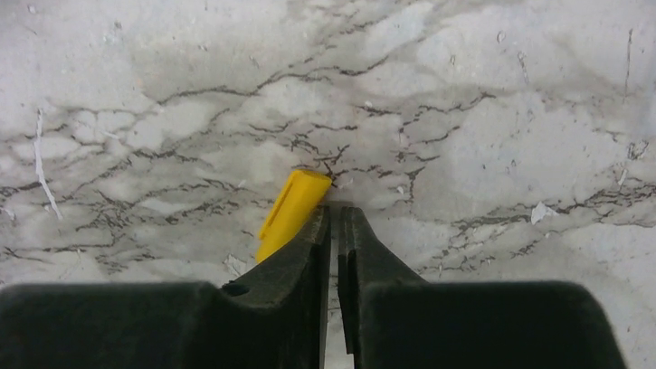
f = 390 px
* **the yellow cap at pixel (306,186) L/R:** Left.
